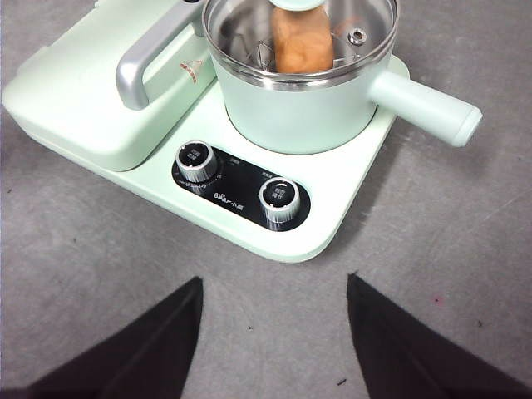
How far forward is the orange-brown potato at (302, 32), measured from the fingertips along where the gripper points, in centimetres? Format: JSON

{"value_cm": 22.5}

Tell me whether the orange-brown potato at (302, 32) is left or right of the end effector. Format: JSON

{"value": "right"}

